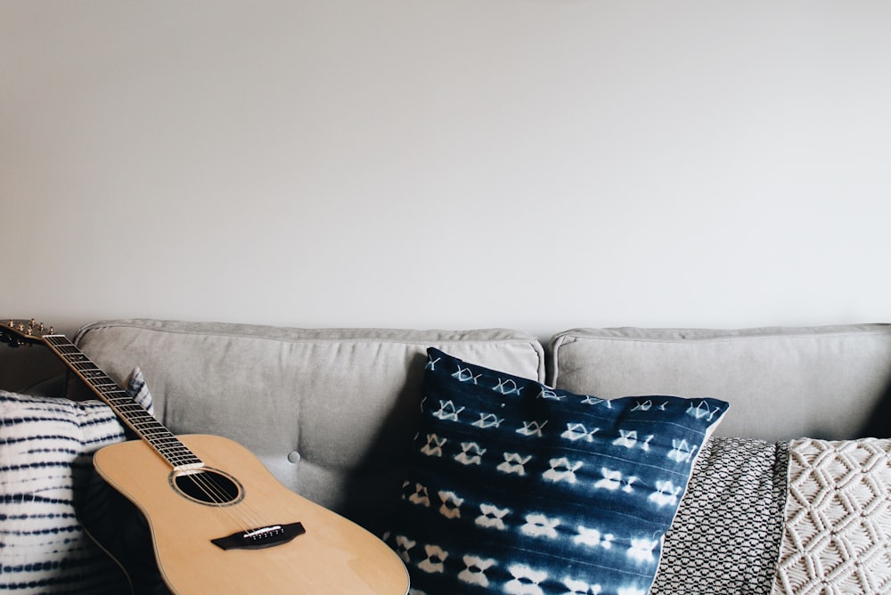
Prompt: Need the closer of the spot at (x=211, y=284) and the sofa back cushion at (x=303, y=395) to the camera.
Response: The sofa back cushion at (x=303, y=395)

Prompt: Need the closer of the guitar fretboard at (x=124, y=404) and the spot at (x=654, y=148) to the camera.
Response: The guitar fretboard at (x=124, y=404)

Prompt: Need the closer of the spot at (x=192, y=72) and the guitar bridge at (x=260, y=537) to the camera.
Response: The guitar bridge at (x=260, y=537)

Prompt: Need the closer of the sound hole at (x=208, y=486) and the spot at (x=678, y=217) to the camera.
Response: The sound hole at (x=208, y=486)

